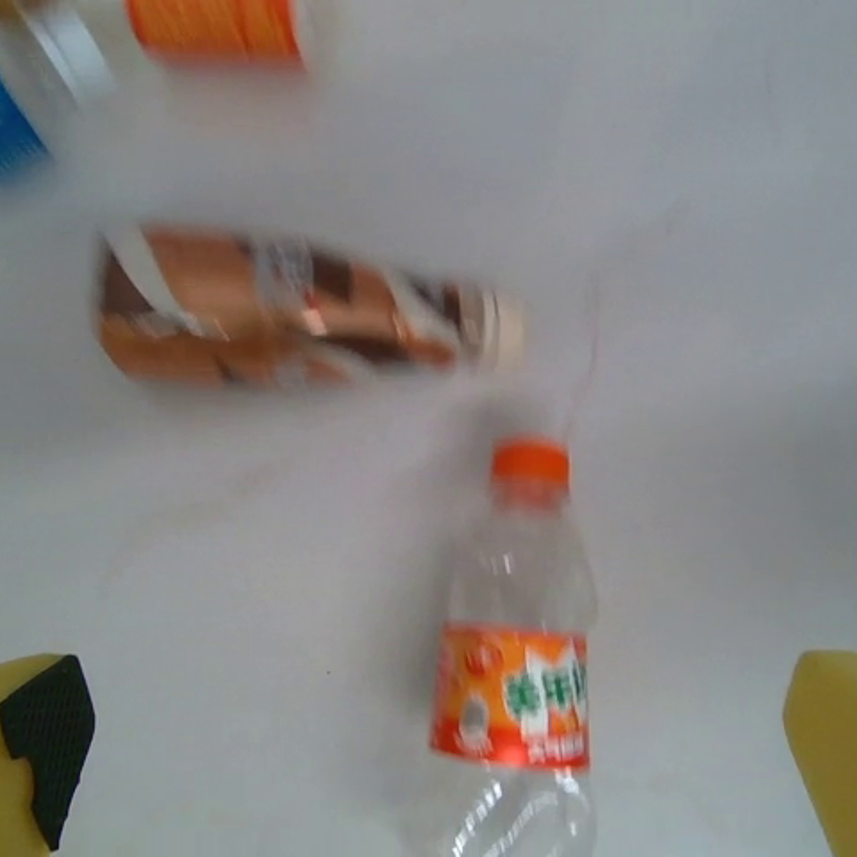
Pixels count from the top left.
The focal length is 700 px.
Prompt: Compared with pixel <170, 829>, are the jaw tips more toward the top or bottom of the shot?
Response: Top

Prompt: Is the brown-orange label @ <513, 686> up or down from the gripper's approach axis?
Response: Down

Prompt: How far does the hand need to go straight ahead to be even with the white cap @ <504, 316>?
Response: Approx. 207 millimetres

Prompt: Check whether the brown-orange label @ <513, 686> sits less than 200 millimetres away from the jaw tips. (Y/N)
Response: Y

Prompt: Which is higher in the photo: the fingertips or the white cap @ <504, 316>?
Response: The white cap @ <504, 316>

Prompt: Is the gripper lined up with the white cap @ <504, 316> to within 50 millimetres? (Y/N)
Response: Y

